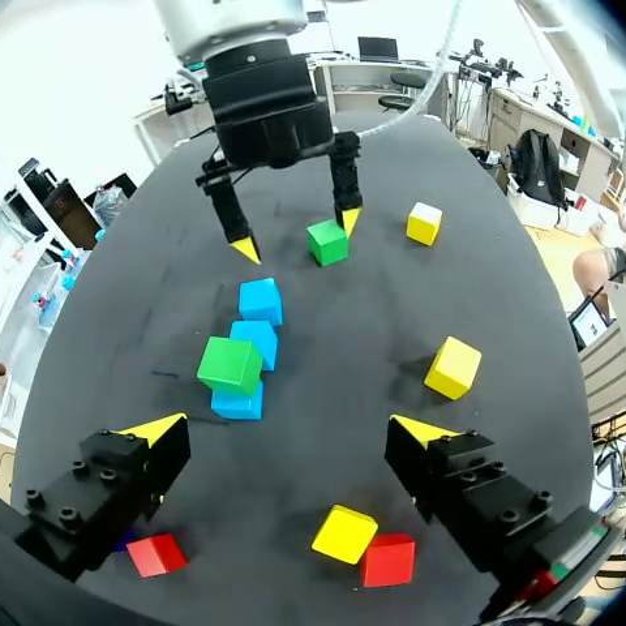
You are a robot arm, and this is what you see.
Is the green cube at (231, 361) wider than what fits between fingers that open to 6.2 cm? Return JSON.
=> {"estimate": false}
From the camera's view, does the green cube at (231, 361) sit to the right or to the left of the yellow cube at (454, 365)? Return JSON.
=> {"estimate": "left"}
